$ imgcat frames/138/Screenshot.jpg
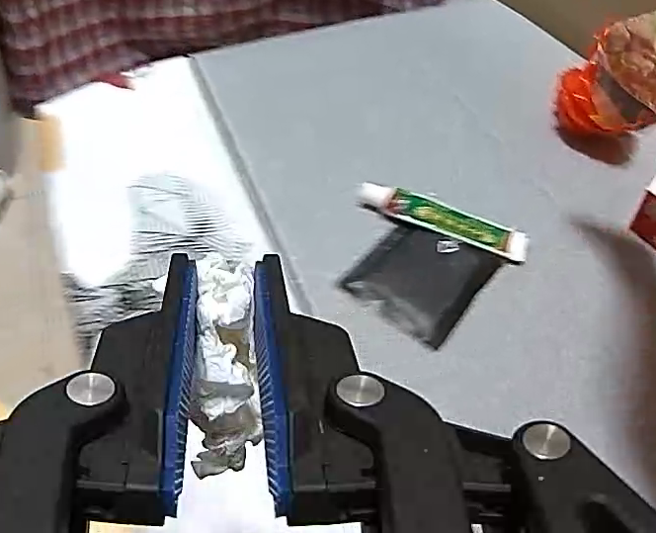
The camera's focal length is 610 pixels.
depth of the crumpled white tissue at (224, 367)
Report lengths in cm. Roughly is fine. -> 13
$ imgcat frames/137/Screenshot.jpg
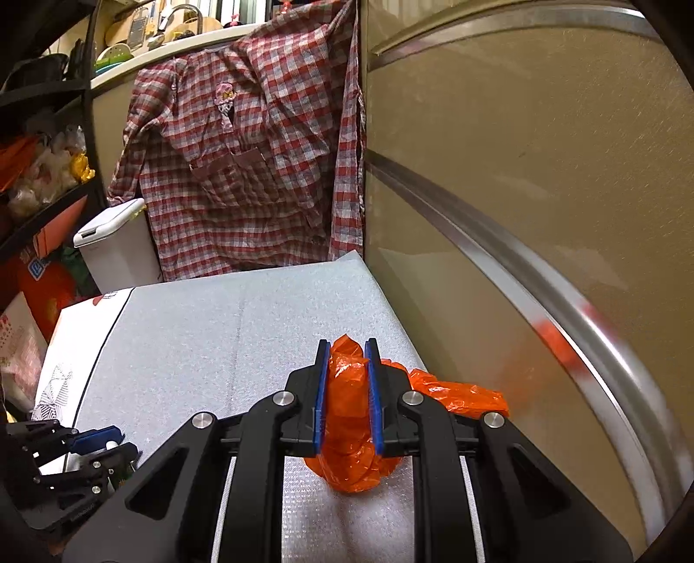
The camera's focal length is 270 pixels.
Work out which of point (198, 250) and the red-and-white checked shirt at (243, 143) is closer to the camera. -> red-and-white checked shirt at (243, 143)
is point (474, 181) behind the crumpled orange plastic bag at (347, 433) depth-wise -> yes
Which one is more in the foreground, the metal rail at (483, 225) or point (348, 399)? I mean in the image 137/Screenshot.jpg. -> point (348, 399)
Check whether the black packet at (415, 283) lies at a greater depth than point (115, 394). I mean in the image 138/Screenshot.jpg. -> yes
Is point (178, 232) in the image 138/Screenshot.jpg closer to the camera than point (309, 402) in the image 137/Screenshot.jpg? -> no
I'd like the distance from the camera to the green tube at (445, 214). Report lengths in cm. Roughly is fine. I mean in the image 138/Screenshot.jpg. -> 40
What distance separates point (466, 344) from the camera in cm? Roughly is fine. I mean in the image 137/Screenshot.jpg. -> 20
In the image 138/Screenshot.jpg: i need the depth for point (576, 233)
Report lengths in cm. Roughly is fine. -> 40
